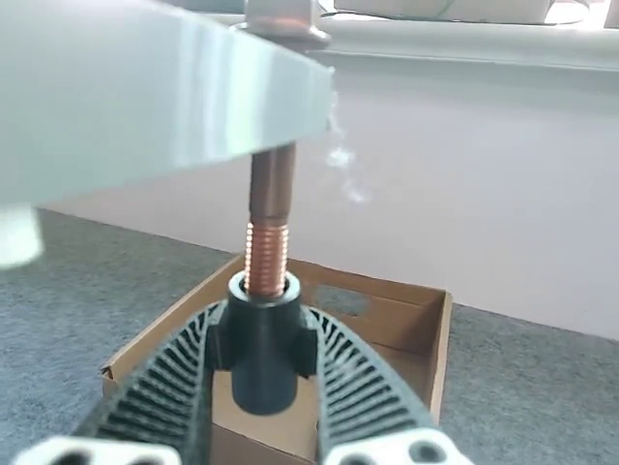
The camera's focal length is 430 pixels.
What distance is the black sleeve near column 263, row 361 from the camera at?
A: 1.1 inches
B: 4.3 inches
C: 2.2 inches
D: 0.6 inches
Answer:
B
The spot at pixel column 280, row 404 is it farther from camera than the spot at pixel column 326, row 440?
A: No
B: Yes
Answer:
B
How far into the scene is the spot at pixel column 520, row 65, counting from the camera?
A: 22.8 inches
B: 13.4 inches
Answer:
B
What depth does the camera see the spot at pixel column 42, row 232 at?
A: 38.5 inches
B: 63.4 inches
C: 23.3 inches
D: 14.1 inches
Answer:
C
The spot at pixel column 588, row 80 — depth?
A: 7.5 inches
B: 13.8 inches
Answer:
B
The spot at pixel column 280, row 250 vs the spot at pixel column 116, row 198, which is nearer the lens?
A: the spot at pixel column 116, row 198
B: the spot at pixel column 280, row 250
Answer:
B
